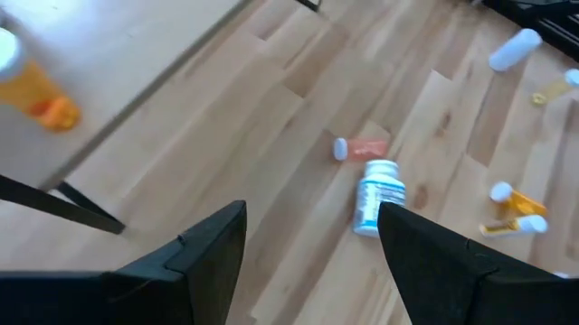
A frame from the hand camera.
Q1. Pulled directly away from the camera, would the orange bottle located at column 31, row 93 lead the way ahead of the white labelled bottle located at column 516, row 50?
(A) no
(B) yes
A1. A

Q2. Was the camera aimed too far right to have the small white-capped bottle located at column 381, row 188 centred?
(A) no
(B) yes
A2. A

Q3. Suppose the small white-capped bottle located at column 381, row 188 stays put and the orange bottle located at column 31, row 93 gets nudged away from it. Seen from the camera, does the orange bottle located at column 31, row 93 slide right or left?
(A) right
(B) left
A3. B

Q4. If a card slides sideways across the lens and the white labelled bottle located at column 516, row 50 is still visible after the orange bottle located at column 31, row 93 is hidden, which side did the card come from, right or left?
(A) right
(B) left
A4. B

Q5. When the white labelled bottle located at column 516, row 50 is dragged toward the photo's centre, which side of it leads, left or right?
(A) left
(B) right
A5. A

